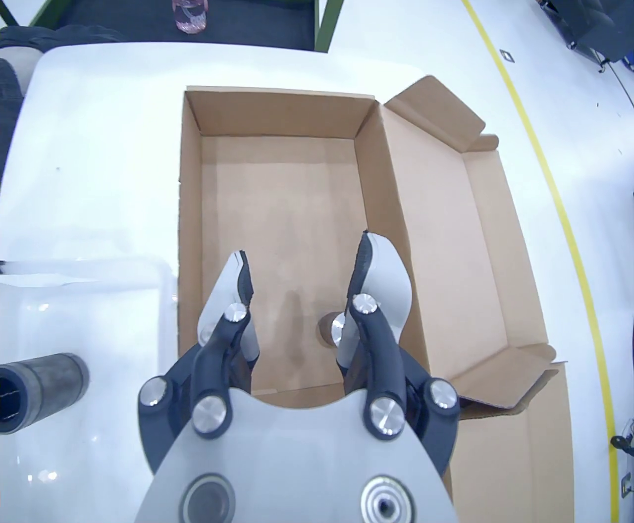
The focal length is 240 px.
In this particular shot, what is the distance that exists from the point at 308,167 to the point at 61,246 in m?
0.29

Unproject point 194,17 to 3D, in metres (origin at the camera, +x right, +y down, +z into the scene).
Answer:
(-0.285, -0.564, 0.532)

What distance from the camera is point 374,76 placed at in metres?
0.37

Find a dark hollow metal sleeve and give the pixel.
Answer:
(42, 386)

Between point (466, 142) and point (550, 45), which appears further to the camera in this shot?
point (550, 45)

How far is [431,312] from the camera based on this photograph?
0.23 metres

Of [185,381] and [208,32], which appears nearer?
[185,381]

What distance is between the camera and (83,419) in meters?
0.21

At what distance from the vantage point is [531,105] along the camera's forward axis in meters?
1.50

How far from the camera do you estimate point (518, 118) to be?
142.4cm

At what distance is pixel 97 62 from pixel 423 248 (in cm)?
48.5

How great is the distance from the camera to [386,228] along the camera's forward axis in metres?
0.27

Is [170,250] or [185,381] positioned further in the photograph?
[170,250]

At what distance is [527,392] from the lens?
0.674 feet

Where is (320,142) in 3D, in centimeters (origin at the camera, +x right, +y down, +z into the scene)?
(1.1, -14.7, 32.2)

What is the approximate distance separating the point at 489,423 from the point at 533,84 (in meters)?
2.44

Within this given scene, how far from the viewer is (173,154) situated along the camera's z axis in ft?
0.94

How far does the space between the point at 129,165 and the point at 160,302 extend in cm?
16.8
